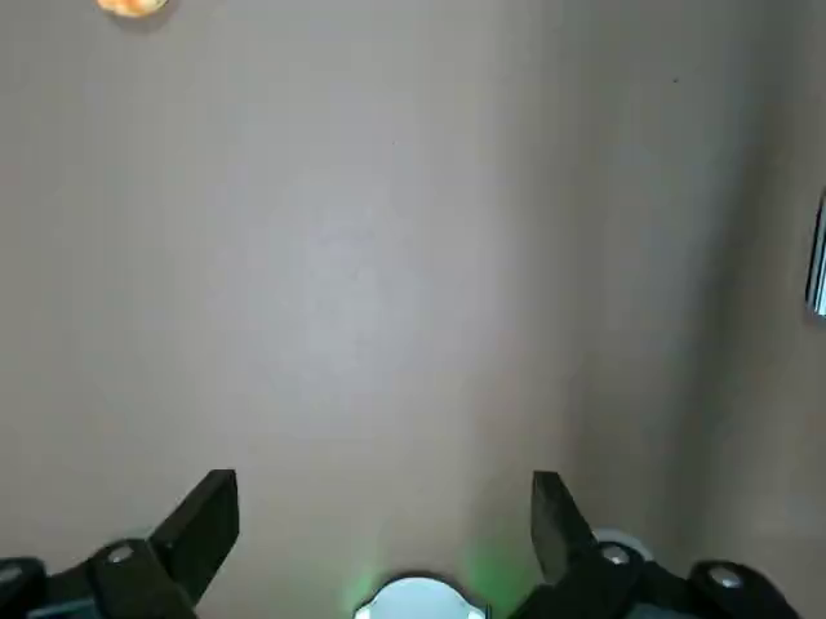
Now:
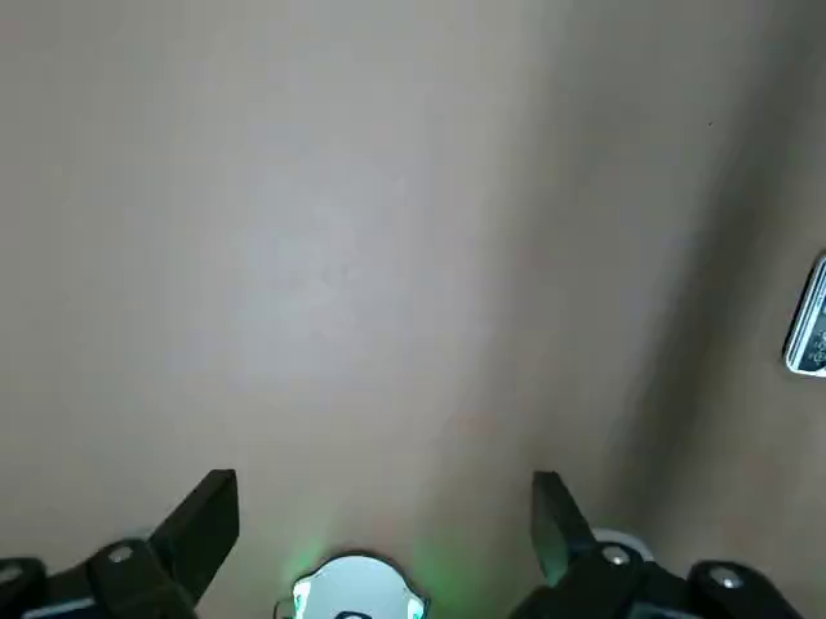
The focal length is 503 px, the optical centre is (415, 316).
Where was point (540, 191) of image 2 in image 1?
[515, 189]
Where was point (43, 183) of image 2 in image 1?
[47, 280]
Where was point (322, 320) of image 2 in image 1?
[328, 357]
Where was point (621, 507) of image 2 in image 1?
[669, 488]
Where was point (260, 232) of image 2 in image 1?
[251, 285]
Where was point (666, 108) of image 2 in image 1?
[629, 77]
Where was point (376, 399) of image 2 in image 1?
[397, 423]
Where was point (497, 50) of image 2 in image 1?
[442, 59]
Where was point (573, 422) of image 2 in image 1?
[600, 412]
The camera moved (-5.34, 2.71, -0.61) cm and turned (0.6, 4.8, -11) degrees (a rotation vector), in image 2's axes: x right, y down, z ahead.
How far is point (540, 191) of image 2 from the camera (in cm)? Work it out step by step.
Match in image 1: (515, 189)
Lens distortion: small
Without the rotation = (515, 189) rotated by (-0.6, -4.8, 11) degrees = (493, 213)
Parallax in x = 493 - 540 = -47 px
Pixels from centre = 493 - 415 = 78 px
Depth = (focal length * move right - pixels from centre * move ahead) / parallax = (503 * (-5.34) - 78 * (-0.61)) / (-47) = (-2686.02 - (-47.58)) / (-47) = -2638.44 / (-47) = 56.1 cm
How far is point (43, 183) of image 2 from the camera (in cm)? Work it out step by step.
Match in image 1: (47, 280)
Lens distortion: small
Without the rotation = (47, 280) rotated by (-0.6, -4.8, 11) degrees = (-7, 205)
Parallax in x = -7 - 43 = -50 px
Pixels from centre = -7 - 415 = -422 px
Depth = (focal length * move right - pixels from centre * move ahead) / parallax = (503 * (-5.34) - (-422) * (-0.61)) / (-50) = (-2686.02 - 257.42) / (-50) = -2943.44 / (-50) = 58.9 cm
